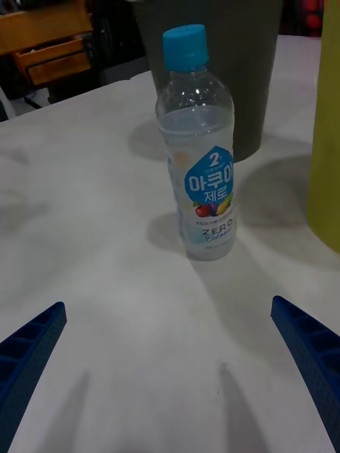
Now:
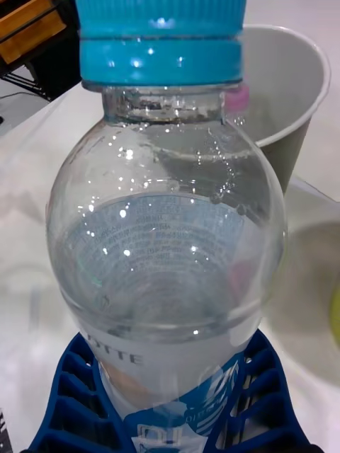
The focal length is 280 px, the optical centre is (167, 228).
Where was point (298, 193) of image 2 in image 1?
[278, 138]
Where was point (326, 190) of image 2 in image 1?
[305, 135]
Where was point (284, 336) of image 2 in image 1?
[262, 229]
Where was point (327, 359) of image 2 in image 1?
[310, 245]
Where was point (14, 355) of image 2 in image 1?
out of view
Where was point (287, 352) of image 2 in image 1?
[266, 241]
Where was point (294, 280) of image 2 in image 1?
[274, 190]
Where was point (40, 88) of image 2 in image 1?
hidden
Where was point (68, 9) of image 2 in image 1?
[95, 56]
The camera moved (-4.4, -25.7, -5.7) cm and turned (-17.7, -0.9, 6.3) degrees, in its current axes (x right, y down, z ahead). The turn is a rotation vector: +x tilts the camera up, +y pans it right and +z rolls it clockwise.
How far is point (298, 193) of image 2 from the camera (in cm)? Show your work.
Same point in image 1: (278, 138)
Lens distortion: small
With the camera's turn undone = (278, 138) rotated by (17.7, 0.9, -6.3) degrees = (286, 12)
Shift in y = 12 - 193 = -181 px
Pixels from centre = 12 - 228 = -216 px
Depth = (focal length × move down - pixels from centre × move ahead) / shift = (280 × (-25.7) - (-216) × (-5.7)) / (-181) = (-7196 - 1231.2) / (-181) = -8427.2 / (-181) = 46.6 cm
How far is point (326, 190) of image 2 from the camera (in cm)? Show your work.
Same point in image 1: (305, 135)
Lens distortion: small
With the camera's turn undone = (305, 135) rotated by (17.7, 0.9, -6.3) degrees = (318, 3)
Shift in y = 3 - 190 = -187 px
Pixels from centre = 3 - 228 = -225 px
Depth = (focal length × move down - pixels from centre × move ahead) / shift = (280 × (-25.7) - (-225) × (-5.7)) / (-187) = (-7196 - 1282.5) / (-187) = -8478.5 / (-187) = 45.3 cm
